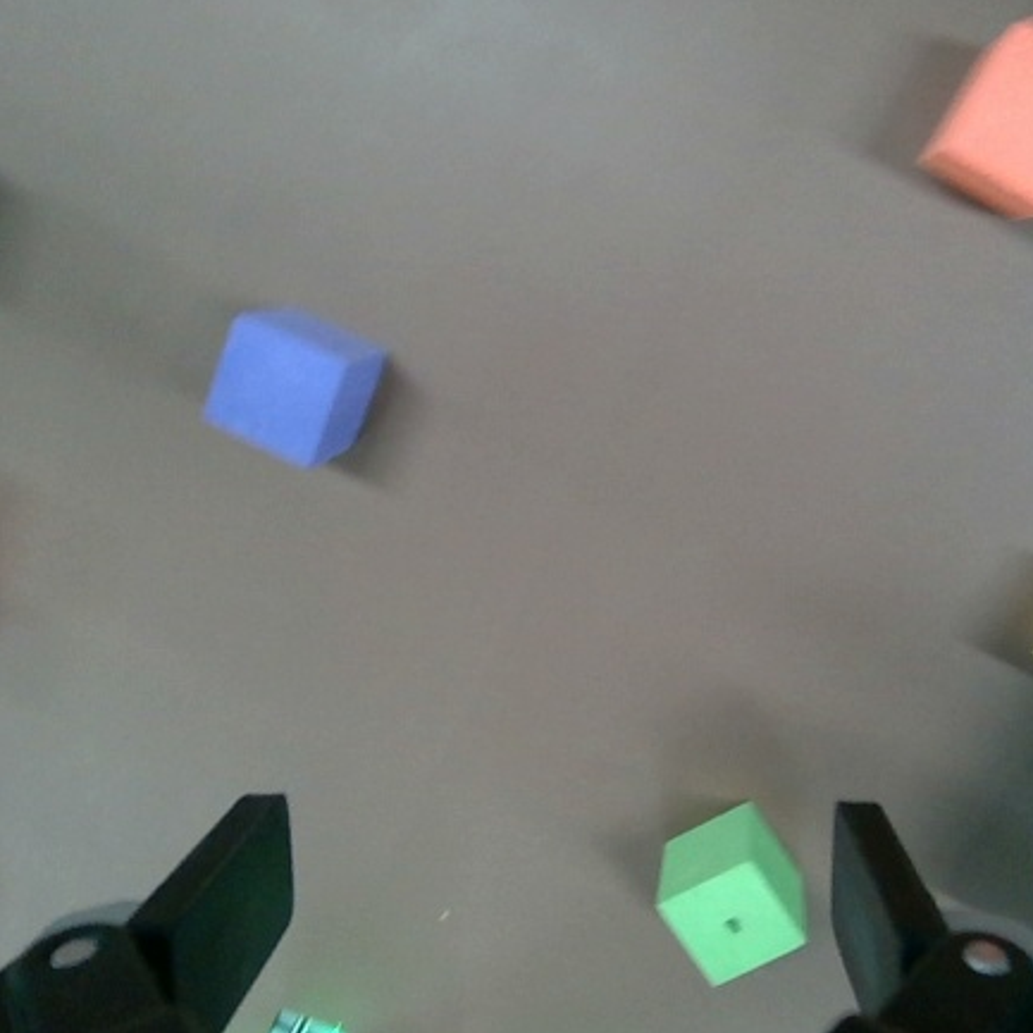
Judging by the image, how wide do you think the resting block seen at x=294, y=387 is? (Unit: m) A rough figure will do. ~0.08 metres.
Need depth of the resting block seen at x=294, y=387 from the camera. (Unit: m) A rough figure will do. ~0.47 metres.
